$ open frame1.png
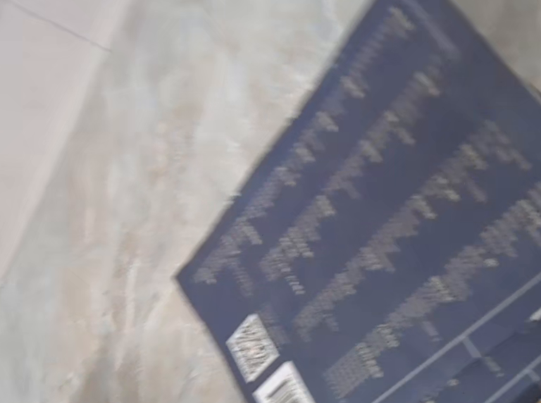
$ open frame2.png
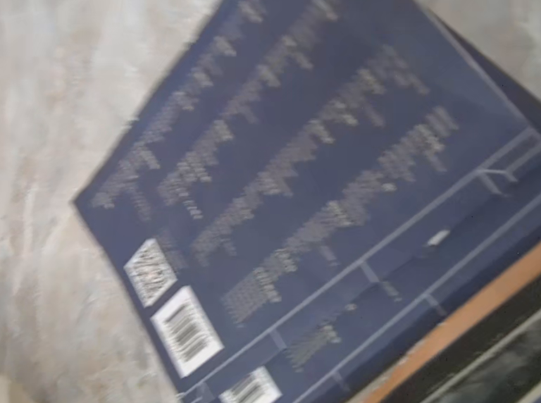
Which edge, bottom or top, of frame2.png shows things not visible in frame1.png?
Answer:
bottom
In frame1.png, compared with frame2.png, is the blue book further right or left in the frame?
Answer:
right
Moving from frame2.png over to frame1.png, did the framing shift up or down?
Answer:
up
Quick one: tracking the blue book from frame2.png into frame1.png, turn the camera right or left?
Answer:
right
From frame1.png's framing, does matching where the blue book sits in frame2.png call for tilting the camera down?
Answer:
yes
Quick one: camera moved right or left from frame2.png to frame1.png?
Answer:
left
